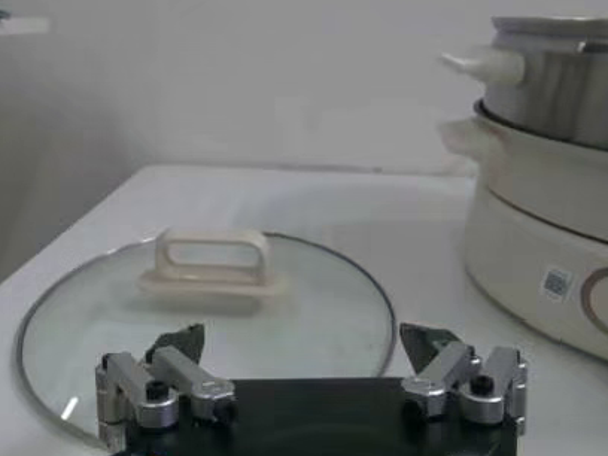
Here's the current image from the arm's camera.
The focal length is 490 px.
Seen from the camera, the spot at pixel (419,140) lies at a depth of 73.2 centimetres.
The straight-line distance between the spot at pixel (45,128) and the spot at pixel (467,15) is 66.2 centimetres.
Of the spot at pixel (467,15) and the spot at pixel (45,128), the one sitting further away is the spot at pixel (45,128).
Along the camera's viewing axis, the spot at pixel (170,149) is 77.2 centimetres out.
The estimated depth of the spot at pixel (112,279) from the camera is 43.5 centimetres.
